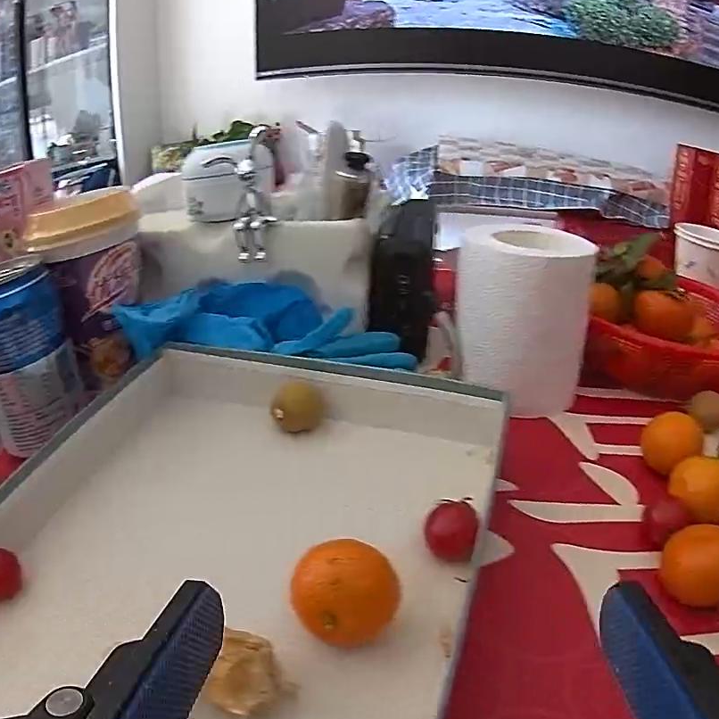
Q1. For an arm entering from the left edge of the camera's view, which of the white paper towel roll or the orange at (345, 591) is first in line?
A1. The orange.

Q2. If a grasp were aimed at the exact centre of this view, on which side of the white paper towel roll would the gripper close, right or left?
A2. Left.

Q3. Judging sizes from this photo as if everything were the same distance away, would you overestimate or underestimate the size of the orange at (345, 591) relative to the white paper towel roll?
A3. Overestimate.

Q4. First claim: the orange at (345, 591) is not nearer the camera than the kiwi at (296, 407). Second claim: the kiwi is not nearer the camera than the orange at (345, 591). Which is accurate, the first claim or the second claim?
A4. The second claim.

